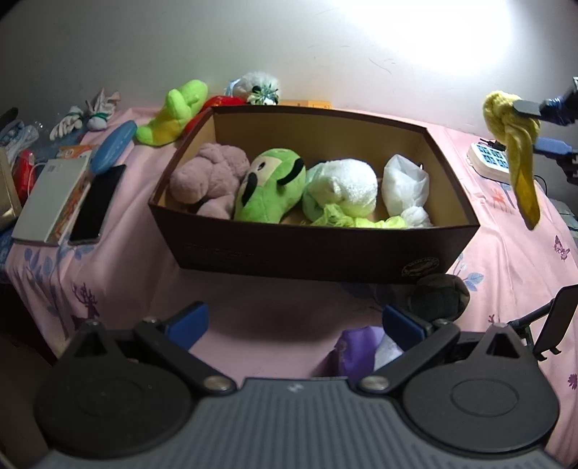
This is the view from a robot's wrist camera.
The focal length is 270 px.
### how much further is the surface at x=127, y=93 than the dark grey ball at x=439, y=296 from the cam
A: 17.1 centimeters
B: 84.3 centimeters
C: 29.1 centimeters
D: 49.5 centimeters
C

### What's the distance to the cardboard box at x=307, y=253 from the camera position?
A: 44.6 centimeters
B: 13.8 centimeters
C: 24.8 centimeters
C

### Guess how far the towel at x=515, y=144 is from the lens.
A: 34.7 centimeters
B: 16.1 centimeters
B

